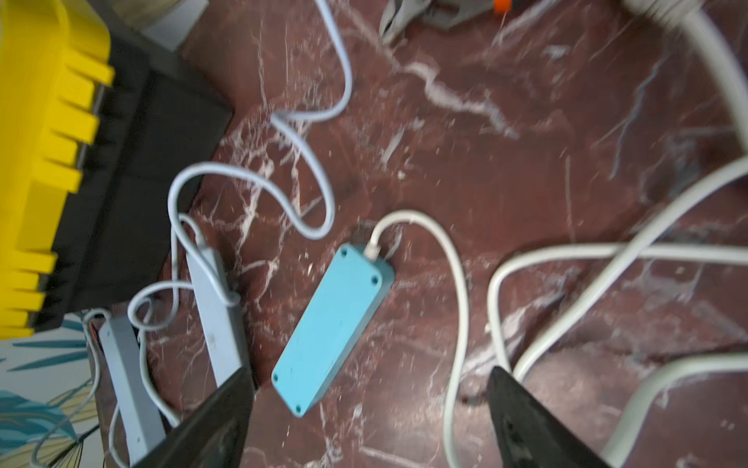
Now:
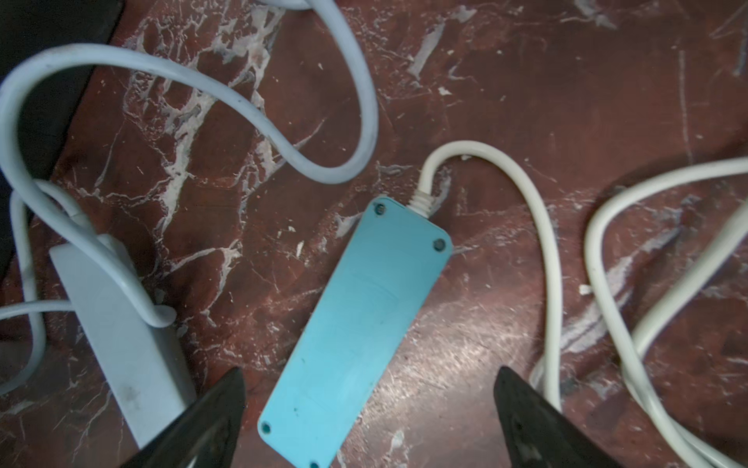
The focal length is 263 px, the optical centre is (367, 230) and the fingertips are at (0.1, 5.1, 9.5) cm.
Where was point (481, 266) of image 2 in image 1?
[418, 298]
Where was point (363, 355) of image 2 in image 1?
[328, 347]
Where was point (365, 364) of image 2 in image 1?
[329, 352]
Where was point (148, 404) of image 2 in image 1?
[220, 347]
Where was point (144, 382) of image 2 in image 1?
[220, 334]
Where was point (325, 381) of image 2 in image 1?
[308, 356]
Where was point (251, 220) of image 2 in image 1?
[285, 247]
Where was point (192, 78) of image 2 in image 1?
[250, 177]
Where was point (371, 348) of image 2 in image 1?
[333, 343]
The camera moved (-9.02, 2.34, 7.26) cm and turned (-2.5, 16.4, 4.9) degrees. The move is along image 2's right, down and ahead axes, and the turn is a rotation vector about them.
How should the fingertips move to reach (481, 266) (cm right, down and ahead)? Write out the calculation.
Match in image 1: (418, 298)
Lens distortion: small
With the camera's turn undone = (418, 298) rotated by (2.5, -16.4, -4.9) degrees = (347, 284)
Parallax in x = 347 - 481 = -134 px
Pixels from centre = 347 - 367 = -20 px
Depth = (focal length * move right - pixels from centre * move ahead) / parallax = (263 * (-9.02) - (-20) * 7.26) / (-134) = (-2372.26 - (-145.2)) / (-134) = -2227.06 / (-134) = 16.6 cm
Right of the camera ~ 7.2 cm
Down from the camera ~ 2.1 cm
From the fingertips = (right, down, depth) - fingertips = (7.2, 2.1, 16.6) - (0.1, 5.1, 9.5) = (7.1, -3.0, 7.1) cm
Would the fingertips close on that exact spot? no
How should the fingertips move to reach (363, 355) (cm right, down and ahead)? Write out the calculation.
Match in image 1: (328, 347)
Lens distortion: small
With the camera's turn undone = (328, 347) rotated by (2.5, -16.4, -4.9) degrees = (258, 349)
Parallax in x = 258 - 363 = -105 px
Pixels from centre = 258 - 367 = -109 px
Depth = (focal length * move right - pixels from centre * move ahead) / parallax = (263 * (-9.02) - (-109) * 7.26) / (-105) = (-2372.26 - (-791.34)) / (-105) = -1580.92 / (-105) = 15.1 cm
Right of the camera ~ -0.2 cm
Down from the camera ~ 6.7 cm
From the fingertips = (right, down, depth) - fingertips = (-0.2, 6.7, 15.1) - (0.1, 5.1, 9.5) = (-0.3, 1.6, 5.6) cm
Would the fingertips close on that exact spot? no
